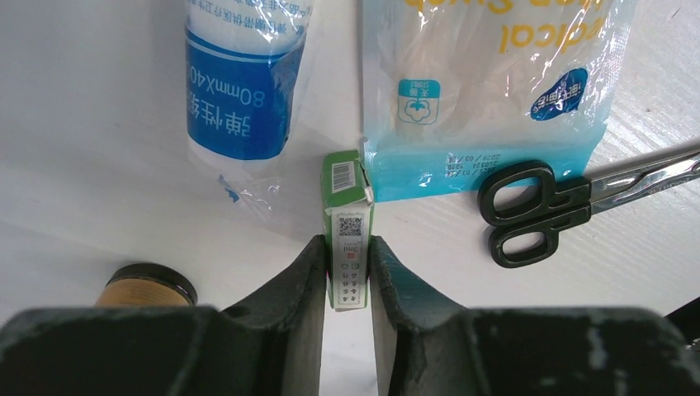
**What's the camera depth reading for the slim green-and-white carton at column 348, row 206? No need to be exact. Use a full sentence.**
From the lens, the slim green-and-white carton at column 348, row 206 is about 12 cm away.

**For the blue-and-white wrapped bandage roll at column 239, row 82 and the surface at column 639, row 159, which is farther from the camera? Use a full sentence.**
Measured from the camera, the farther of the blue-and-white wrapped bandage roll at column 239, row 82 and the surface at column 639, row 159 is the surface at column 639, row 159.

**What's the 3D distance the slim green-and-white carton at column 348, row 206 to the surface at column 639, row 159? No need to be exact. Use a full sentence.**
distance from the slim green-and-white carton at column 348, row 206 to the surface at column 639, row 159 is roughly 13 cm

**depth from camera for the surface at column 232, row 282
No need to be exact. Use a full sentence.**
Looking through the camera, the surface at column 232, row 282 is about 19 cm away.

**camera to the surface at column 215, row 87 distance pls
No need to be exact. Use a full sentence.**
From the lens, the surface at column 215, row 87 is about 10 cm away.

